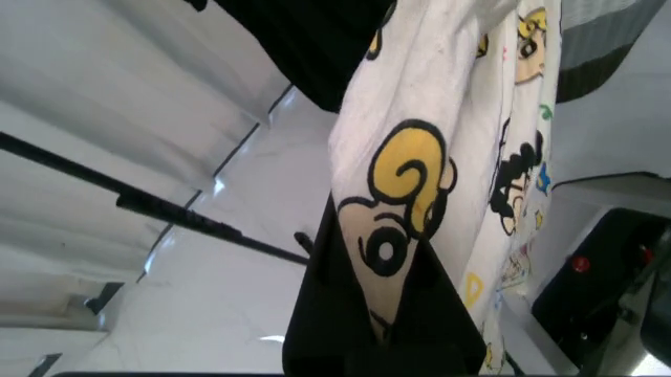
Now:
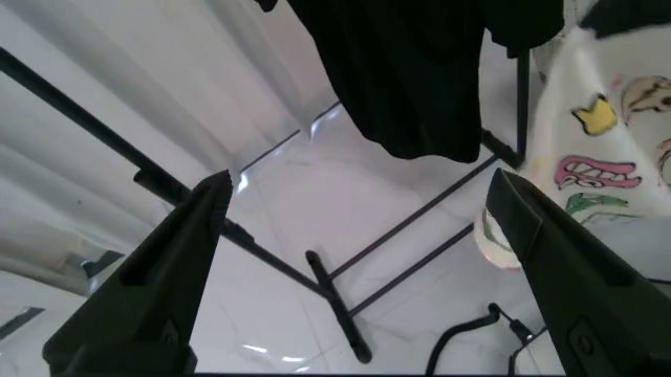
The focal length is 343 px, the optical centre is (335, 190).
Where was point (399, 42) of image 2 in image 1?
[320, 25]
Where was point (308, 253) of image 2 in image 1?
[297, 235]
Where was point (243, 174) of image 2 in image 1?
[217, 177]
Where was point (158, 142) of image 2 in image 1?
[126, 168]
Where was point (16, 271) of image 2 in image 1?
[22, 325]
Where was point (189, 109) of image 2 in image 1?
[146, 128]
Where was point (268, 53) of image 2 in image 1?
[208, 56]
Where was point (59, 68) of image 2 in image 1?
[5, 120]
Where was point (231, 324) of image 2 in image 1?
[242, 316]
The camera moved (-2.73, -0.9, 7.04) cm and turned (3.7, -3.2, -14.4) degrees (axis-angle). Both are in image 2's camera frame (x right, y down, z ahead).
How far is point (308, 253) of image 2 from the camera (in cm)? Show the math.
Same point in image 1: (297, 235)
Lens distortion: small
Corrected for the turn = (297, 235) rotated by (-3.7, 3.2, 14.4) degrees = (303, 249)
Shift in x = 303 - 308 = -5 px, too small to triangulate
Estimated depth ~ 119.6 cm
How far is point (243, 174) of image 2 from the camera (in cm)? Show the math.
Same point in image 1: (217, 177)
Lens distortion: small
Corrected for the turn = (217, 177) rotated by (-3.7, 3.2, 14.4) degrees = (242, 173)
Shift in x = 242 - 243 = -1 px, too small to triangulate
Estimated depth ~ 157.9 cm
